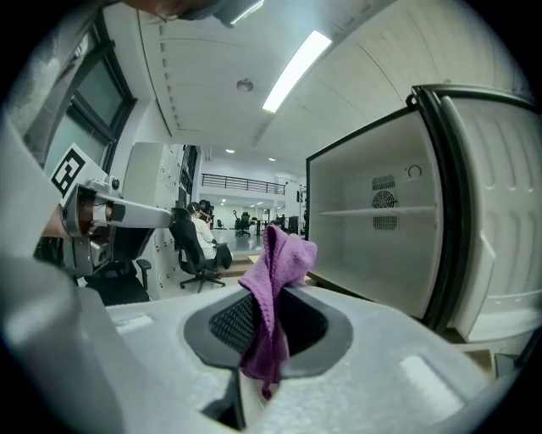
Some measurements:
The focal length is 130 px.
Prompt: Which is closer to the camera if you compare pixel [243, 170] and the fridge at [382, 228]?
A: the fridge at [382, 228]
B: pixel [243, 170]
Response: A

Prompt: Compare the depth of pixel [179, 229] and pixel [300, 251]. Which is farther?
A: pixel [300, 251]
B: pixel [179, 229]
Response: B

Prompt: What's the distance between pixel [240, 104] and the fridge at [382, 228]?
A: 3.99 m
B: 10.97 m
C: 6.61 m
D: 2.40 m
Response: D

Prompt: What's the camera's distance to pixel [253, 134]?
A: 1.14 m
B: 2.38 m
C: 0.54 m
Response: B

